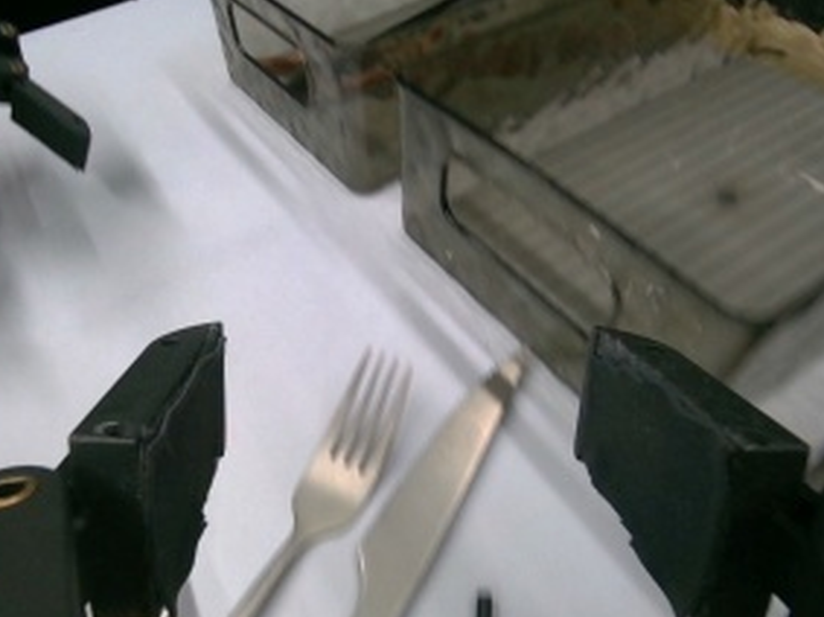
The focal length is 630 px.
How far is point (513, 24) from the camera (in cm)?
26.6
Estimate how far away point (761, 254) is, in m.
0.26
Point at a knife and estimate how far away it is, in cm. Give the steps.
Location: (397, 545)
Edges: (396, 493), (450, 521)
Span in pixels = √((450 - 396)² + (521 - 493)²) = 61 px
Actual span ≈ 1.9 cm
Distance = focal length × actual span / span in pixels = 630 × 1.9 / 61 = 19.6 cm
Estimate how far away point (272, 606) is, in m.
0.19
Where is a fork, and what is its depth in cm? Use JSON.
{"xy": [333, 487], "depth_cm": 20.9}
